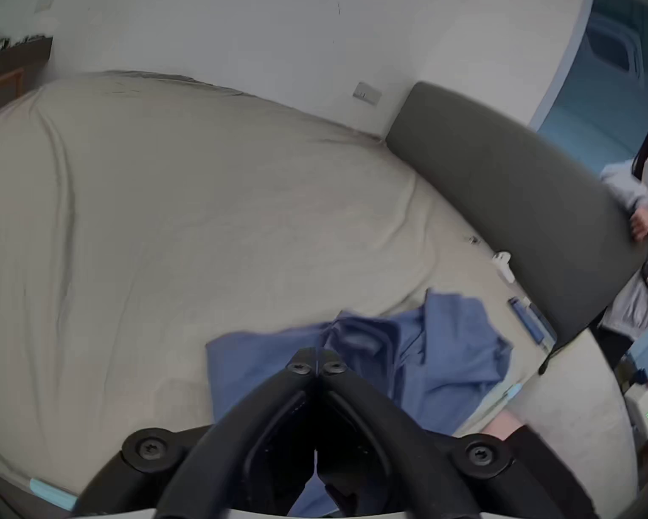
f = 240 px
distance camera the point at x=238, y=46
Roughly 85.0 cm
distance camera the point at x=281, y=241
Roughly 37.3 cm
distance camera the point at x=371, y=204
Roughly 63.9 cm
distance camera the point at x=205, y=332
Roughly 22.1 cm
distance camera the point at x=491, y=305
Roughly 51.4 cm
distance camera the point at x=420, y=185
Roughly 108.6 cm
